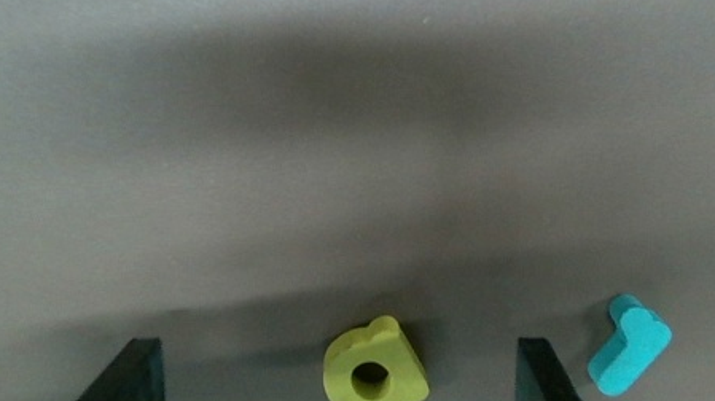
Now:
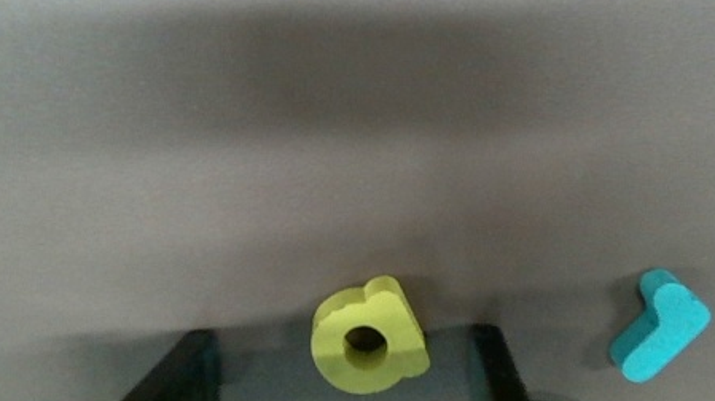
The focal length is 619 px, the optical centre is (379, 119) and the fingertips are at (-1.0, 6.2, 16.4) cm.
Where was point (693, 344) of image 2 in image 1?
[657, 360]
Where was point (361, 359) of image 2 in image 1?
[368, 390]
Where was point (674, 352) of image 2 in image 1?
[641, 368]
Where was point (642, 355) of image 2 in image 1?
[615, 372]
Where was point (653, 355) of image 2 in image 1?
[624, 371]
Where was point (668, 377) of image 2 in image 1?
[638, 391]
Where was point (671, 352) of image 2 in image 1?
[639, 368]
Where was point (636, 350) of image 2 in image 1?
[609, 368]
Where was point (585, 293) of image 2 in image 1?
[562, 316]
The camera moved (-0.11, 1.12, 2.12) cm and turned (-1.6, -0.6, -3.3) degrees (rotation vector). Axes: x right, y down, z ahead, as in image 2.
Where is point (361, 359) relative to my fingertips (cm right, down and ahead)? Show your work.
Same point in image 1: (368, 390)
Lens distortion: small, but the shift is too small to rely on once the turn is undone
Depth ≈ 14.6 cm
Right of the camera = (x - centre x) · depth / focal length = (361 - 379) · 14.6 / 619 = -0.4 cm
Down from the camera = (y - centre y) · depth / focal length = (359 - 119) · 14.6 / 619 = 5.7 cm
From the fingertips = (right, down, depth) - fingertips = (-0.4, 5.7, 14.6) - (-1.0, 6.2, 16.4) = (0.6, -0.5, -1.8) cm
Is that point where the fingertips would close? yes
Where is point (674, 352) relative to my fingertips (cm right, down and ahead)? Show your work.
Same point in image 1: (641, 368)
Lens distortion: small
With the camera's turn undone = (641, 368) rotated by (1.6, 0.6, 3.3) degrees = (632, 364)
Shift in x = 632 - 674 = -42 px
Pixels from centre = 632 - 379 = 253 px
Depth = (focal length · move right - pixels from centre · move ahead) / shift = (619 · (-0.11) - 253 · 2.12) / (-42) = (-68.09 - 536.36) / (-42) = -604.45 / (-42) = 14.4 cm
Right of the camera = (x - centre x) · depth / focal length = (674 - 379) · 14.4 / 619 = 6.9 cm
Down from the camera = (y - centre y) · depth / focal length = (352 - 119) · 14.4 / 619 = 5.4 cm
From the fingertips = (right, down, depth) - fingertips = (6.9, 5.4, 14.4) - (-1.0, 6.2, 16.4) = (7.9, -0.8, -2.0) cm
Is that point where the fingertips would close? no
